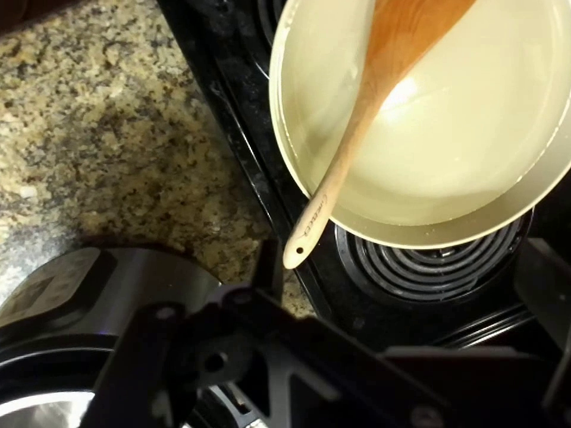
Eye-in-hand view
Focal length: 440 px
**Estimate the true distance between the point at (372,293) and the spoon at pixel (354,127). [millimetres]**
Best guess: 215 mm.

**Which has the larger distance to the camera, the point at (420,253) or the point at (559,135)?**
The point at (420,253) lies farther out.

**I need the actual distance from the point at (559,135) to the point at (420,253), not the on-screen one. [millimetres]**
Somewhere around 175 mm.

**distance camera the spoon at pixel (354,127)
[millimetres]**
341 mm from the camera.

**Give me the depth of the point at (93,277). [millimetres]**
The depth is 384 mm.

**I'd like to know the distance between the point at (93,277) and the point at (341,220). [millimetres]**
216 mm or so.

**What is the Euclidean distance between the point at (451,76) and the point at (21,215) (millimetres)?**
I get 450 mm.

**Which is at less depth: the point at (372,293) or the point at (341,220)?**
the point at (341,220)

